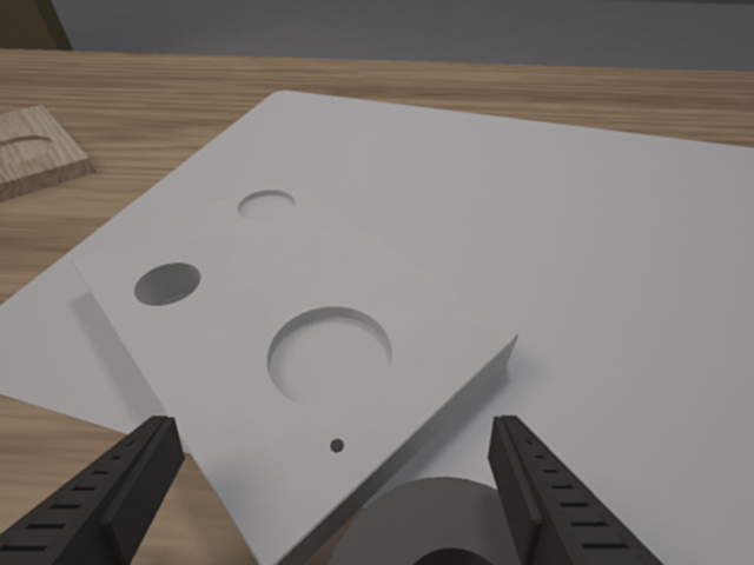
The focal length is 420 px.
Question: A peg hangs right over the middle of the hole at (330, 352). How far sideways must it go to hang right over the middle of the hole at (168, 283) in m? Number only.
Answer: 0.08

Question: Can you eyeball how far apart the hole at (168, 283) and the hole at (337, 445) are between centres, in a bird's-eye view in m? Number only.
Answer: 0.10

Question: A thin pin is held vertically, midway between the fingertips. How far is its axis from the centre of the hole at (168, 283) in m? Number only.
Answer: 0.11

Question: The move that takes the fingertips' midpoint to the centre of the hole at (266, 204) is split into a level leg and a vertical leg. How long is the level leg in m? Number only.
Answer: 0.14

